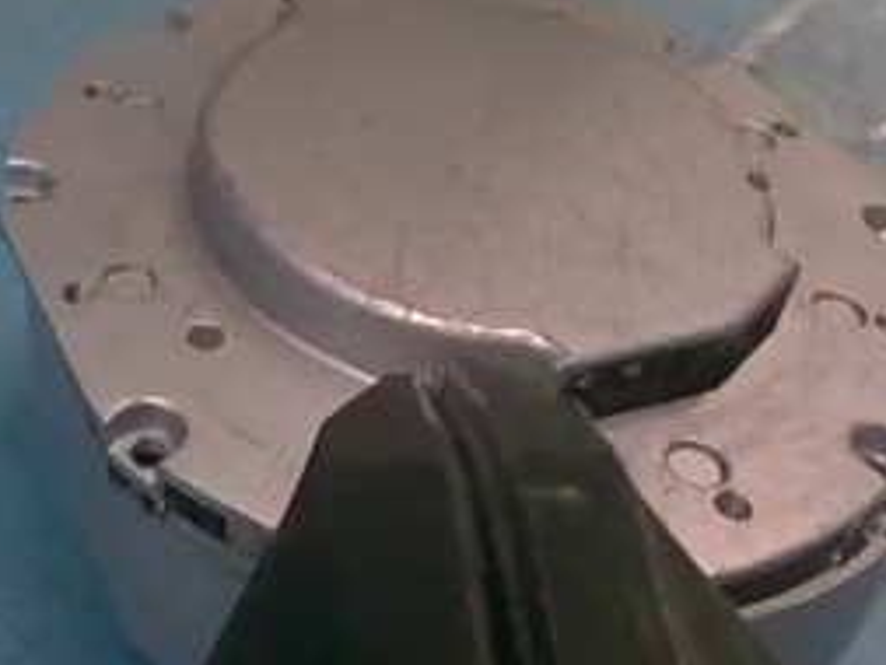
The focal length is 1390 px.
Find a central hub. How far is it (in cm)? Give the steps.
Pixel: (435, 173)
Opposite edges: (190, 167), (770, 203)
Apparent size = √((770 − 190)² + (203 − 167)²) = 581 px
Physical size ≈ 5.4 cm
Distance from the camera = focal length × physical size / apparent size = 1390 × 5.4 / 581 = 12.9 cm
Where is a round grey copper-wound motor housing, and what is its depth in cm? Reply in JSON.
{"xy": [302, 190], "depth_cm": 12.4}
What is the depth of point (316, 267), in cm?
11.7
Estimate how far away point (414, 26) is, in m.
0.146
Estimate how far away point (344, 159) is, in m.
0.128
